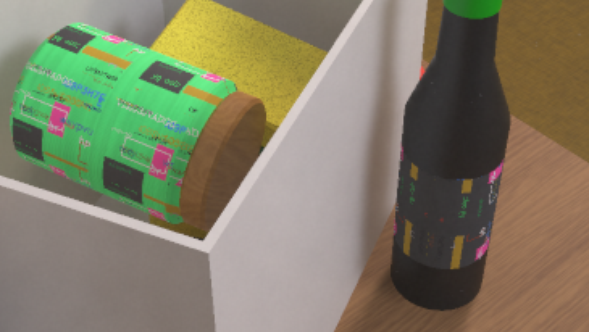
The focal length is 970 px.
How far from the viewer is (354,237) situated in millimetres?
595

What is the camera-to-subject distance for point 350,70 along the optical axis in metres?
0.486

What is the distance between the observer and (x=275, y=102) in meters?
0.562

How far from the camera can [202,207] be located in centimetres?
49.0

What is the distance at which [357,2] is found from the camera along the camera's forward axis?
24.84 inches

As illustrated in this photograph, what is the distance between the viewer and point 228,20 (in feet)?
1.939

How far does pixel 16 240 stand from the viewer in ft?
1.361

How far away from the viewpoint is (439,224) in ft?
1.872
